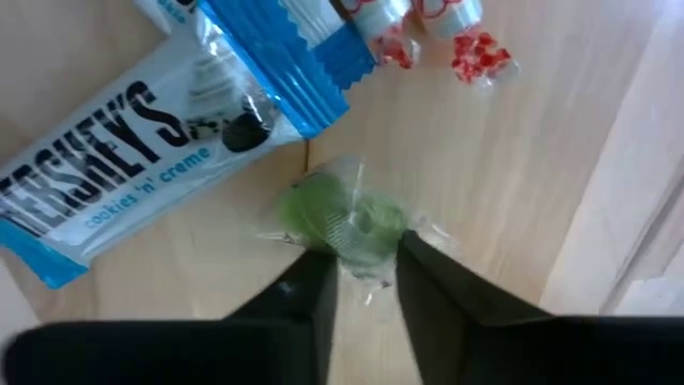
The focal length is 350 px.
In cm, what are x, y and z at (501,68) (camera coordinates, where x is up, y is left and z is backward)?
(3.0, -4.0, -8.6)

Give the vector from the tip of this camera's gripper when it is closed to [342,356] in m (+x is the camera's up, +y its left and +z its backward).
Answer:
(-0.047, 0.010, -0.028)

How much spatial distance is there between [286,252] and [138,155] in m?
0.051

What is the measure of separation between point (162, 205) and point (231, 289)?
0.042 meters

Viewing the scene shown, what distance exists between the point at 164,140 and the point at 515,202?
0.339ft

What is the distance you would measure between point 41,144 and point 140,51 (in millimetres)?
29

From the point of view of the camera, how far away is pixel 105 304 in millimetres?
105

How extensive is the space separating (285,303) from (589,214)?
4.52 inches

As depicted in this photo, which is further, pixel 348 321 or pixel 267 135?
pixel 348 321

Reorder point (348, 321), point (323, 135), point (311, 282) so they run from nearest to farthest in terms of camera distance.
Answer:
point (311, 282)
point (323, 135)
point (348, 321)

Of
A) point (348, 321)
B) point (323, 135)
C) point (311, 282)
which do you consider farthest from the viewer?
point (348, 321)

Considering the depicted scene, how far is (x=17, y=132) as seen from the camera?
0.257ft

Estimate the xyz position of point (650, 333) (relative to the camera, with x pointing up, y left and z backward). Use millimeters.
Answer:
(-15, -32, -36)

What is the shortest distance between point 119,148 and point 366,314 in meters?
0.095

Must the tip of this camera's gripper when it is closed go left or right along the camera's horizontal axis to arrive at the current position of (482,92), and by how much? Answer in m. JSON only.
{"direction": "right", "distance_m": 0.027}

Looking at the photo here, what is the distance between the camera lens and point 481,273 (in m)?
0.127

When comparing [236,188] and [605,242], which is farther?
[605,242]

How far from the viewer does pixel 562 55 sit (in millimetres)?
92

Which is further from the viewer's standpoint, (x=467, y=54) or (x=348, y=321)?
(x=348, y=321)

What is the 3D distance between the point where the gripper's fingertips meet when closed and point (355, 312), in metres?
0.031

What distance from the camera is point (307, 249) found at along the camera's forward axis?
90 millimetres

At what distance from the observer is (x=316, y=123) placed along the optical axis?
72mm

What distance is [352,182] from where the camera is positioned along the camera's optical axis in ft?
0.303

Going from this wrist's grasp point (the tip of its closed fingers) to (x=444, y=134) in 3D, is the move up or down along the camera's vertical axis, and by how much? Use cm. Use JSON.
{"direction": "up", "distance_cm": 3.4}

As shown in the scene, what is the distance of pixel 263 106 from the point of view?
69 mm

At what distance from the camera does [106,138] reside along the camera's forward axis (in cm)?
7.0

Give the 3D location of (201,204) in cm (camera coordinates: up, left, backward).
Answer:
(-0.4, 3.8, -9.5)
